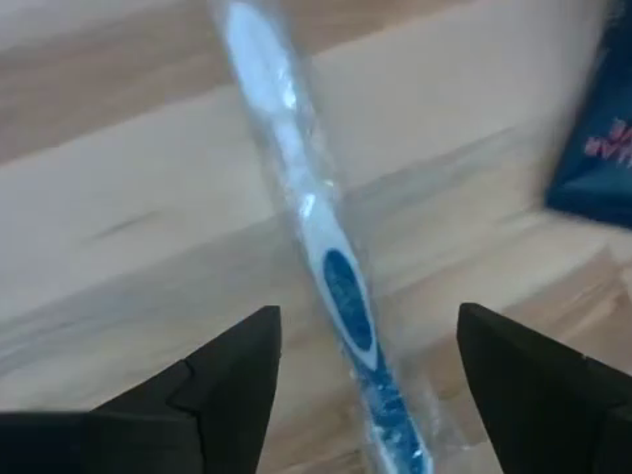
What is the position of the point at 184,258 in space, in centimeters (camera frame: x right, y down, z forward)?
(-4.0, 0.7, 13.2)

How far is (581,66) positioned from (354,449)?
0.147 metres

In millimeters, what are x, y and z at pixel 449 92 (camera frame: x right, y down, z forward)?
(44, -47, 138)

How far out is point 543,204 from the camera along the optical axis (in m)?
0.137

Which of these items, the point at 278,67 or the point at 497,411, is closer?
the point at 497,411

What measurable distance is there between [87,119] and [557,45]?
6.11 inches

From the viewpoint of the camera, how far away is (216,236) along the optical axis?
0.133m

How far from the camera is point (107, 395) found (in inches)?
5.08

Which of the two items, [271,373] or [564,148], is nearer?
[271,373]

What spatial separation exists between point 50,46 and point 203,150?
2.22 inches

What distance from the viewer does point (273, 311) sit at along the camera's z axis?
0.332 feet

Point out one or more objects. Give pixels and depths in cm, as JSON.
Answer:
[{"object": "light-blue-and-white toothbrush", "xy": [332, 257], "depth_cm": 13.3}]

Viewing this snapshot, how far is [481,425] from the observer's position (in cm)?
13.3

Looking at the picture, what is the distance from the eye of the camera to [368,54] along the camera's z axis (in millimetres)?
138

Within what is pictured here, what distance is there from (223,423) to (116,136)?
0.333 ft

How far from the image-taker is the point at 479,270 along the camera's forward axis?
0.136 metres

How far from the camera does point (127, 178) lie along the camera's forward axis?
133mm
